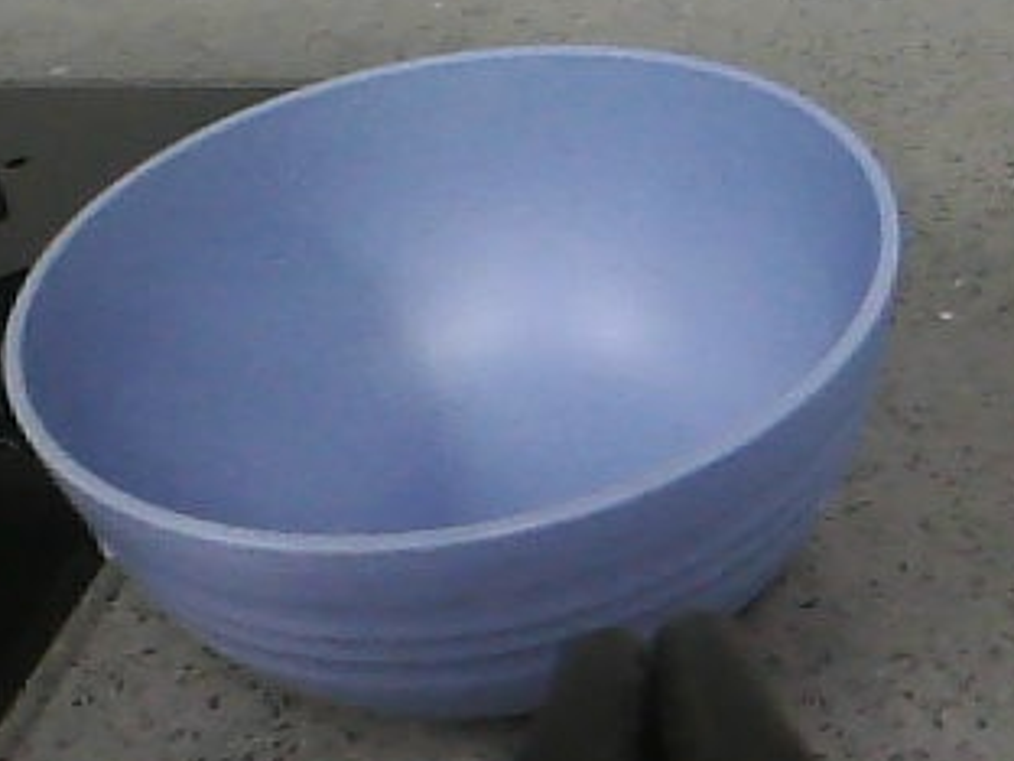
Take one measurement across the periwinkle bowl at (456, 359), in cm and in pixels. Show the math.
Physical size: about 13.8 cm
Edges: (103, 545), (881, 168)
Size in pixels = sqrt((881 - 103)^2 + (545 - 168)^2) = 865 px
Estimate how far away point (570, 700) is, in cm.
9.9
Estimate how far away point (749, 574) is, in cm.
23.8
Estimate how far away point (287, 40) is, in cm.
51.5
